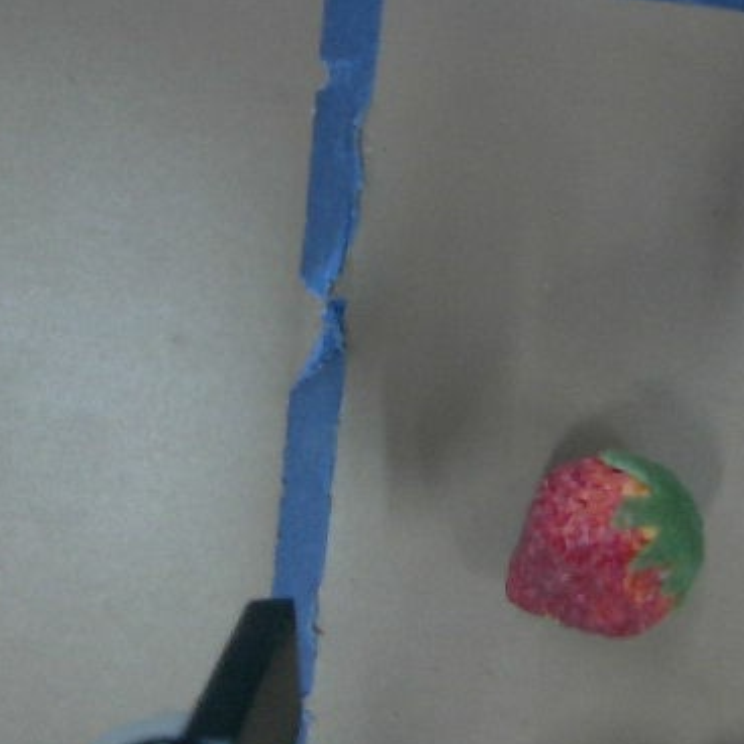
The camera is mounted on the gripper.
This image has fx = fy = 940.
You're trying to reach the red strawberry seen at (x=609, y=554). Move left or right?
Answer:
right
